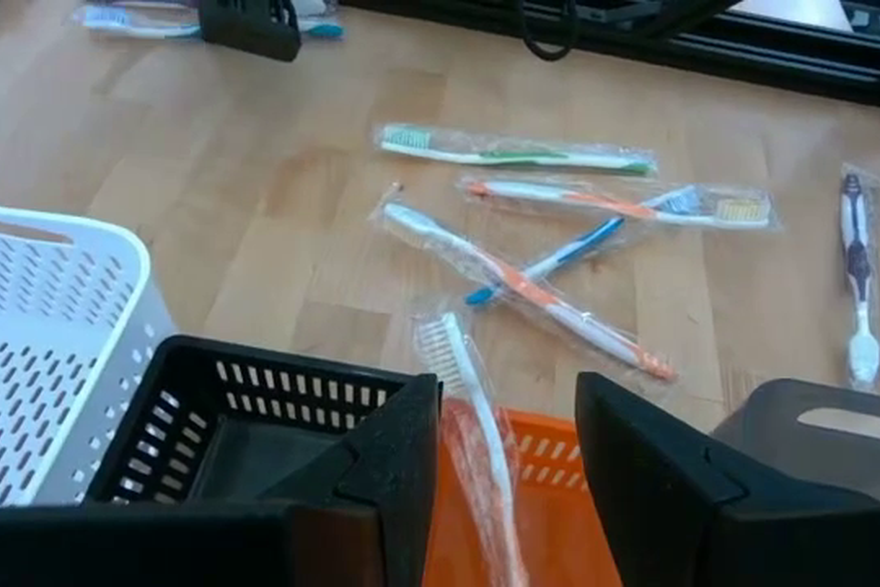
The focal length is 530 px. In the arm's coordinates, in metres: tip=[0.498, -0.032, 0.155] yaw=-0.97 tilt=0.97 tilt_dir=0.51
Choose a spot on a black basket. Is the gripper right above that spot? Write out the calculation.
Black basket: pixel (240, 428)
Where the gripper would land: (435, 538)
Gap right in the picture ~ -0.093 m
Gap up in the picture ~ 0.045 m
Picture right, in the arm's axes = (cos(yaw), sin(yaw)) = (cos(-0.97), sin(-0.97)) = (0.565, -0.825)
Picture up, in the arm's axes = (-sin(yaw), cos(yaw)) = (0.825, 0.565)
Move = gap right * picture right + gap up * picture up = -0.093 * (0.565, -0.825) + 0.045 * (0.825, 0.565) = (-0.015, 0.102) m
New position = tip + move = (0.498, -0.032) + (-0.015, 0.102) = (0.483, 0.070) m
Distance to move = sqrt((-0.015)**2 + 0.102**2) = 0.103 m
Lined up (within 0.02 m)? 0.103 >= 0.02, so no
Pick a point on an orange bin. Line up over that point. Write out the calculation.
Orange bin: pixel (541, 473)
Where the gripper would land: (435, 538)
Gap right in the picture ~ 0.046 m
Gap up in the picture ~ 0.024 m
Picture right, in the arm's axes = (cos(yaw), sin(yaw)) = (cos(-0.97), sin(-0.97)) = (0.565, -0.825)
Picture up, in the arm's axes = (-sin(yaw), cos(yaw)) = (0.825, 0.565)
Move = gap right * picture right + gap up * picture up = 0.046 * (0.565, -0.825) + 0.024 * (0.825, 0.565) = (0.046, -0.024) m
New position = tip + move = (0.498, -0.032) + (0.046, -0.024) = (0.544, -0.056) m
Distance to move = sqrt(0.046**2 + (-0.024)**2) = 0.052 m
Already lined up (within 0.02 m)? 0.052 >= 0.02, so no
